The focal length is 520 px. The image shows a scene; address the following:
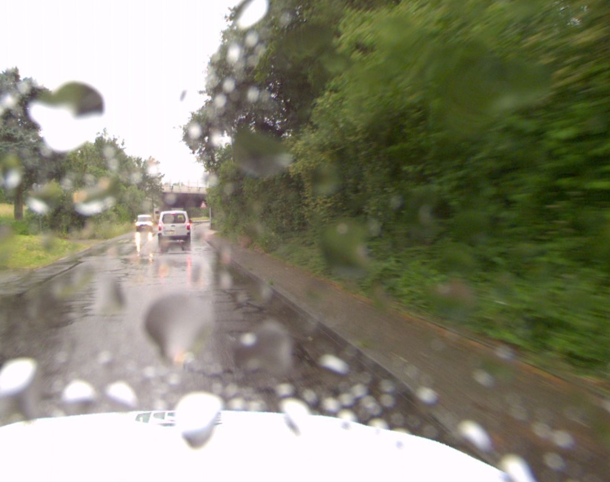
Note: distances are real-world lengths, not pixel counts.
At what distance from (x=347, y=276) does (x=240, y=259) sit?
6986 mm

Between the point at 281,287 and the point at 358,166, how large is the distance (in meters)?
2.73

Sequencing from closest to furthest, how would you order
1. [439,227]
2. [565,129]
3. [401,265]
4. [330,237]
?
1. [565,129]
2. [439,227]
3. [401,265]
4. [330,237]

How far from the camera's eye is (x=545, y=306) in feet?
17.9

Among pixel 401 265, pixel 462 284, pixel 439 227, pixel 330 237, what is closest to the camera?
pixel 462 284

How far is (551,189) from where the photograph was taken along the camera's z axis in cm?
600

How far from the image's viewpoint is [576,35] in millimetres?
5120

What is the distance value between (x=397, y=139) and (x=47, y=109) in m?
37.7

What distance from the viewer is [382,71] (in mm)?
7897

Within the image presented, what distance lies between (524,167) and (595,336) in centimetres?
230

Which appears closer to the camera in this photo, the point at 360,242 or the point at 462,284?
the point at 462,284

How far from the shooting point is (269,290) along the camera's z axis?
10.5m

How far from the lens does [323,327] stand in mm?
7044

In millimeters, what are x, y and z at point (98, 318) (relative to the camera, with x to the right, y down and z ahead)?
(-3107, 1182, 7463)

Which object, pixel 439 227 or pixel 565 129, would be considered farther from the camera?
pixel 439 227

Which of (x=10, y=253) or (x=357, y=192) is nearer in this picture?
(x=357, y=192)

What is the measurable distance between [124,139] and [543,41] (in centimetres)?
7394

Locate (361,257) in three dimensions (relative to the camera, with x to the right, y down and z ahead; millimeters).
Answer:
(1026, 316, 11563)

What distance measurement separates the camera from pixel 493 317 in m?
6.04

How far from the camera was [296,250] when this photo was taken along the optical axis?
14616 millimetres

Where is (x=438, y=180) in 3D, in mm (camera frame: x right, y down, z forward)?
(1716, -837, 7948)

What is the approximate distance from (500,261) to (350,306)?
2158 mm

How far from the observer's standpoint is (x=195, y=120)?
21.2m
